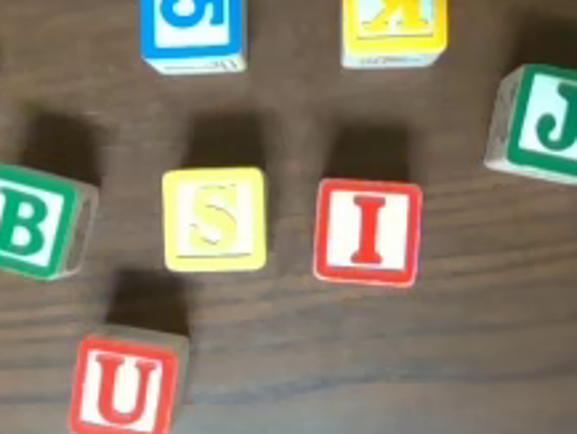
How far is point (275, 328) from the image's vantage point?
0.287 metres

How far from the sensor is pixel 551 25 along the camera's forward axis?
0.284 metres

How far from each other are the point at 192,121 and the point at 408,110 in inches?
2.80

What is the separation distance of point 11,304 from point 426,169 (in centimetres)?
14.6

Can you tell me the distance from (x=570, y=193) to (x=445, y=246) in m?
0.043

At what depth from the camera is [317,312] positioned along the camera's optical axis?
0.942 ft

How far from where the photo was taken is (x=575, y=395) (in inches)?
11.23

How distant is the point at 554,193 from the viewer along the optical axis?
0.934 feet

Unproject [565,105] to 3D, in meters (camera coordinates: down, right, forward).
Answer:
(-0.032, 0.079, 0.254)

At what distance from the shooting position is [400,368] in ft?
0.940

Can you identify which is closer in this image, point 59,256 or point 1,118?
point 59,256

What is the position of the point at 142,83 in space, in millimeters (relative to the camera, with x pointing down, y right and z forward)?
(-45, -50, 288)

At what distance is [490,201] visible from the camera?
0.936ft

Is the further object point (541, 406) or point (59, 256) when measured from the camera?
point (541, 406)

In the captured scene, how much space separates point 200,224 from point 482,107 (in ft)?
0.330

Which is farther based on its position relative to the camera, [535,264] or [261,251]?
[535,264]

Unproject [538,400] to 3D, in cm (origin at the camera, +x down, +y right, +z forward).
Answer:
(5.9, 8.0, 28.6)

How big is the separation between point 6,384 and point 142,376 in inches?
2.43

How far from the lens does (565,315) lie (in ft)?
0.935

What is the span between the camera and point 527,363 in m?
0.285

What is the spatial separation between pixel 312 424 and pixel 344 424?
0.010m
